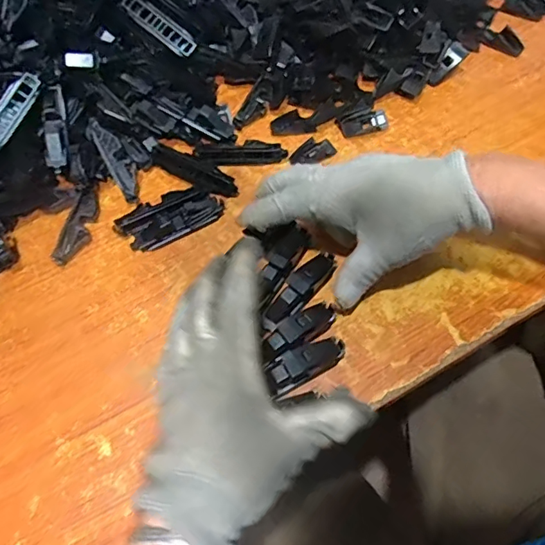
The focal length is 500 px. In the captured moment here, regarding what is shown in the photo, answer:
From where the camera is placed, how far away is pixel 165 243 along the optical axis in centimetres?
41.1

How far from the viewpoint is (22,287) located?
1.328 ft

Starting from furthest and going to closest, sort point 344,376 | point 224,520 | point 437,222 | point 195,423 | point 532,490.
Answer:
point 532,490 > point 344,376 > point 437,222 > point 195,423 > point 224,520

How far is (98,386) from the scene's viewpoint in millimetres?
363

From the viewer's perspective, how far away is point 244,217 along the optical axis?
0.368 m

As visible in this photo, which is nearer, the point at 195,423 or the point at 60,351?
the point at 195,423

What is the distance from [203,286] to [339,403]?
0.118 meters

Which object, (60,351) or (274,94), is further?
(274,94)

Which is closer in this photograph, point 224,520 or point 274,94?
point 224,520

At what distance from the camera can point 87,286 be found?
40.1cm

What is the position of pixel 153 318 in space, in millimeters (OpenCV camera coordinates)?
(-92, 35, 385)

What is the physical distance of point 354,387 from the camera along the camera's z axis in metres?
0.351

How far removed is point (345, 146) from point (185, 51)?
0.165 m

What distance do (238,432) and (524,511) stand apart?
0.283 m

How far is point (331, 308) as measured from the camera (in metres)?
0.371

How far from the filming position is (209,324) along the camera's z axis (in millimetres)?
319

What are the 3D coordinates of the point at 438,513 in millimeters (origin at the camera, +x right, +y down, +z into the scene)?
(149, 216, 449)

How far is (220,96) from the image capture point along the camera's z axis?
48.8 cm

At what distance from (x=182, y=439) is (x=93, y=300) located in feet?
0.549

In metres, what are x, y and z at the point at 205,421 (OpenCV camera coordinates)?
(-0.037, 0.081, 0.272)

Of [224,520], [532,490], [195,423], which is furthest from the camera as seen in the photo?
[532,490]

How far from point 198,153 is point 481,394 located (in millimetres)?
349

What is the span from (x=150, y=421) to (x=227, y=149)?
235mm
